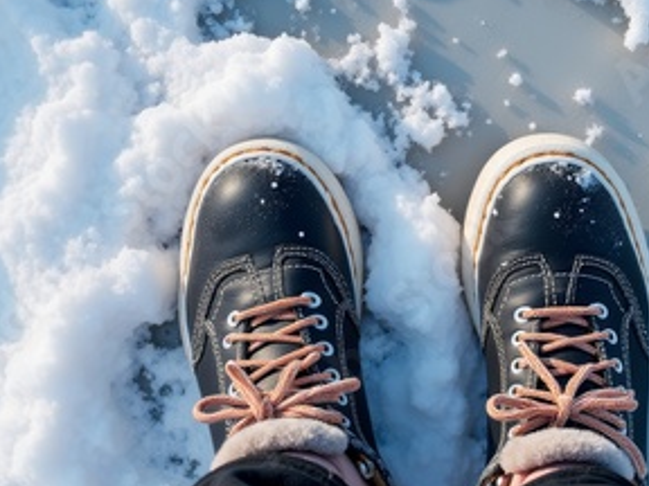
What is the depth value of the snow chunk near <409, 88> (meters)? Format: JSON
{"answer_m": 0.791}
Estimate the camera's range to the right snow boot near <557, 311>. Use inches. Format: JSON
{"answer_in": 30.7}
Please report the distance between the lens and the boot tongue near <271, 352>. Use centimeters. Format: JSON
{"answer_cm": 77.0}
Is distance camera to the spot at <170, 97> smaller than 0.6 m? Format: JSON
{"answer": false}
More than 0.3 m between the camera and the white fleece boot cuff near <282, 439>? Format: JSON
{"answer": true}
